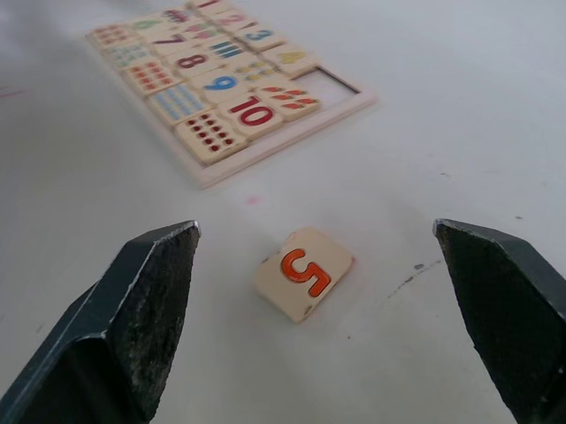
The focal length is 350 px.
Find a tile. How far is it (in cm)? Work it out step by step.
Location: (297, 277)
Edges: (279, 251), (327, 292)
Apparent size = √((327 - 279)² + (292 - 251)²) = 63 px
Real size ≈ 2.6 cm
Distance from the camera = focal length × real size / apparent size = 350 × 2.6 / 63 = 14.4 cm
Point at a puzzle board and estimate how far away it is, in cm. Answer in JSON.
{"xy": [228, 92], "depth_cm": 21.3}
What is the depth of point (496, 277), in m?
0.074
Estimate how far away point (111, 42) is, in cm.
25.5
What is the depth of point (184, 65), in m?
0.233
